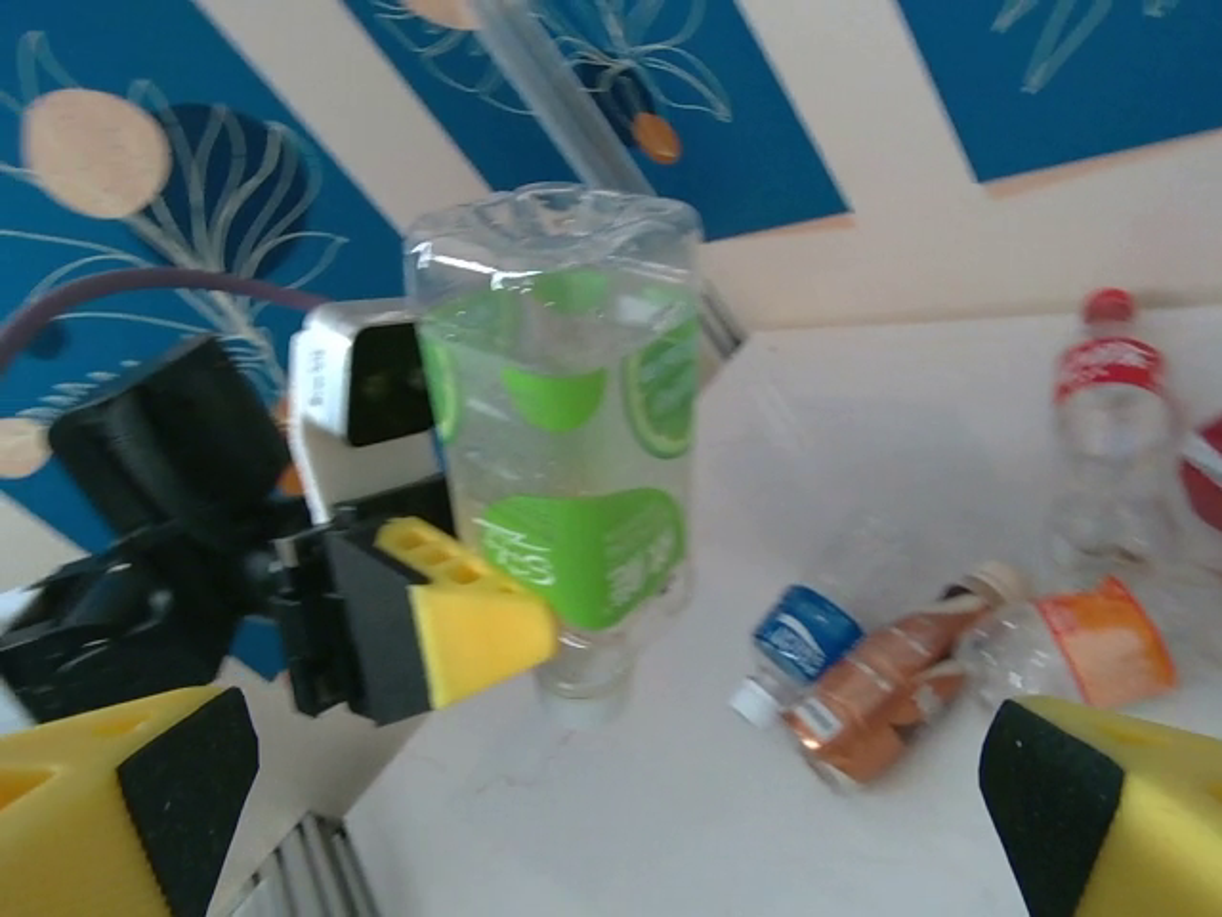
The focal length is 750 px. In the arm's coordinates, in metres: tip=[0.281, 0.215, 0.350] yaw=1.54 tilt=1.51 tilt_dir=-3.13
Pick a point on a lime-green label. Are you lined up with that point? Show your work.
Lime-green label: at (596, 556)
Where the gripper would land if lowered vertically: below the picture
Gap right in the picture: about -0.028 m
Gap up in the picture: about 0.084 m
Picture right, in the arm's axes = (cos(yaw), sin(yaw)) = (cos(1.54), sin(1.54)) = (0.031, 1.000)
Picture up, in the arm's axes = (-sin(yaw), cos(yaw)) = (-1.000, 0.031)
Move = gap right * picture right + gap up * picture up = -0.028 * (0.031, 1.000) + 0.084 * (-1.000, 0.031) = (-0.085, -0.025) m
New position = tip + move = (0.281, 0.215) + (-0.085, -0.025) = (0.196, 0.190) m
Distance to move = sqrt((-0.085)^2 + (-0.025)^2) = 0.089 m
Lined up (within 0.02 m)? 0.089 >= 0.02, so no
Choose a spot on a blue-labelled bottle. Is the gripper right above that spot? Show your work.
Blue-labelled bottle: at (799, 642)
Where the gripper would land if lowered vertically: below the picture
Gap right in the picture: about -0.059 m
Gap up in the picture: about 0.277 m
Picture right, in the arm's axes = (cos(yaw), sin(yaw)) = (cos(1.54), sin(1.54)) = (0.031, 1.000)
Picture up, in the arm's axes = (-sin(yaw), cos(yaw)) = (-1.000, 0.031)
Move = gap right * picture right + gap up * picture up = -0.059 * (0.031, 1.000) + 0.277 * (-1.000, 0.031) = (-0.279, -0.050) m
New position = tip + move = (0.281, 0.215) + (-0.279, -0.050) = (0.002, 0.165) m
Distance to move = sqrt((-0.279)^2 + (-0.050)^2) = 0.283 m
Lined up (within 0.02 m)? 0.283 >= 0.02, so no
